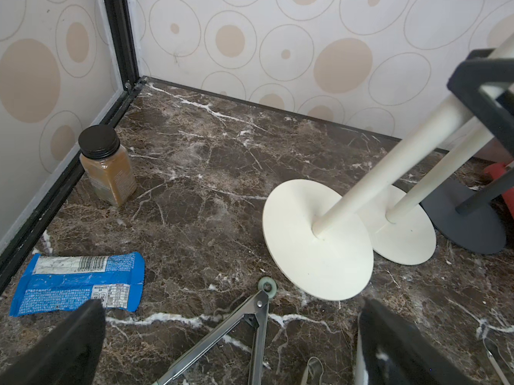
The fingertips would draw even with the blue snack wrapper after a forward move of 142 millimeters.
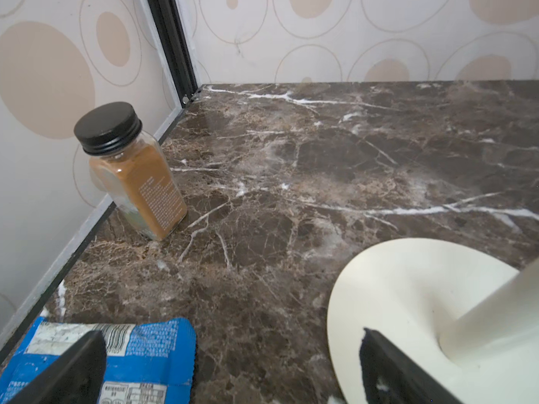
The fingertips would draw even with the blue packet after a forward move of 43 millimeters.
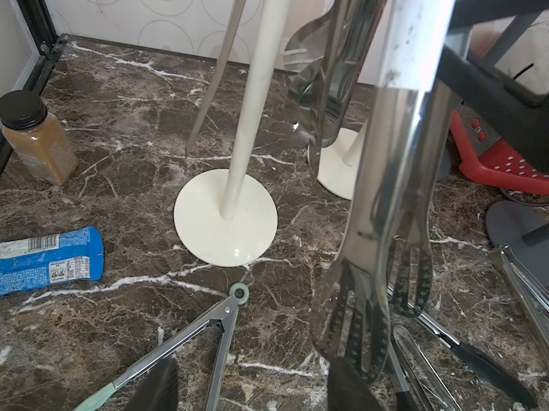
The fingertips would draw even with the blue packet after a forward move of 203 millimeters.
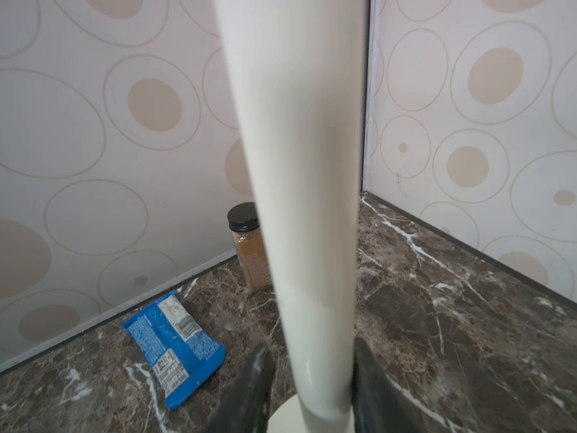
The fingertips would draw even with the blue packet after a forward move of 101 millimeters.
